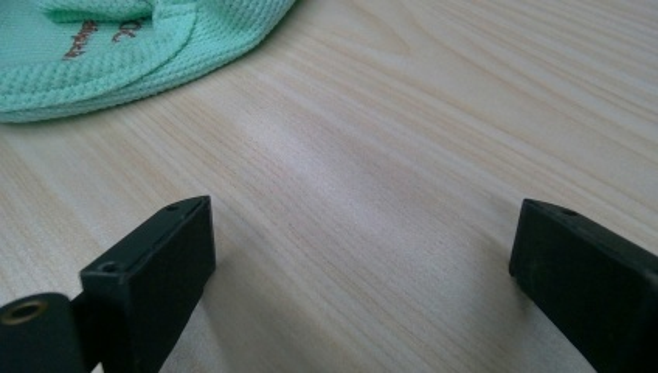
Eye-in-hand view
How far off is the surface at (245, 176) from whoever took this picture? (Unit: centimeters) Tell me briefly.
From where the picture was taken, the surface at (245, 176) is about 11.4 cm away.

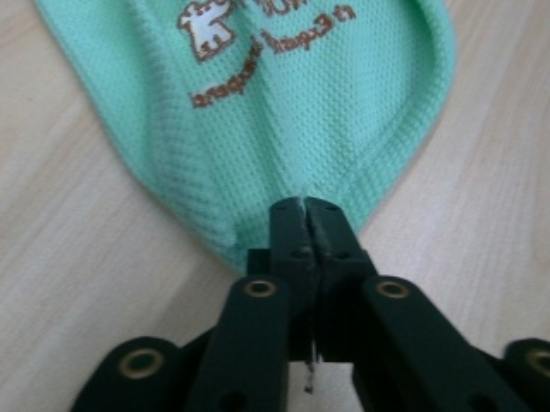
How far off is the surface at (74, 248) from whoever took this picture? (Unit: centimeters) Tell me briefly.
From where the picture was taken, the surface at (74, 248) is about 10.6 cm away.

